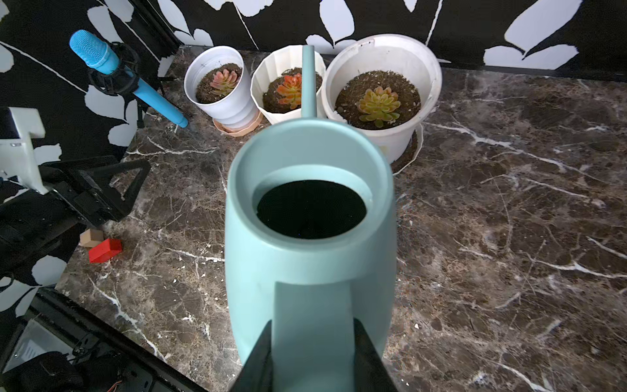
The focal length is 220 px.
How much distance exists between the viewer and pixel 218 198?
49.8 cm

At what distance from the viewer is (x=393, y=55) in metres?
0.356

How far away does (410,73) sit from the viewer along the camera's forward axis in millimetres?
359

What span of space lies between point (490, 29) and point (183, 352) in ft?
2.662

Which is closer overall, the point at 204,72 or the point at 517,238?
the point at 517,238

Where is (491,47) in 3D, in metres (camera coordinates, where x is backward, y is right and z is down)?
(-0.432, 0.357, -0.283)

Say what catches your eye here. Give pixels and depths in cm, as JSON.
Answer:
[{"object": "green succulent", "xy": [377, 103], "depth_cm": 34.4}, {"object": "largest white pot", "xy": [433, 72], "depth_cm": 30.7}]

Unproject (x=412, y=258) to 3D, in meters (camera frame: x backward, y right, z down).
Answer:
(-0.378, 0.175, 0.092)

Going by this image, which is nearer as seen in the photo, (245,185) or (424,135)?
(245,185)

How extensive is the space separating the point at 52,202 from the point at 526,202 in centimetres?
67.7

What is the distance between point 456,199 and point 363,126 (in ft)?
0.677

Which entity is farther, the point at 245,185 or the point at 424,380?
the point at 424,380

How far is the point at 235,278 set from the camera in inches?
3.75

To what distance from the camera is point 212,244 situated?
1.547ft

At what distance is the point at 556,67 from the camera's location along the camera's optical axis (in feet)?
1.387

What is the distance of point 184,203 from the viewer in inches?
20.32

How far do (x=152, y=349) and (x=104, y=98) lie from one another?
23.28 inches

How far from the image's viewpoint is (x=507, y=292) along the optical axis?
1.105ft
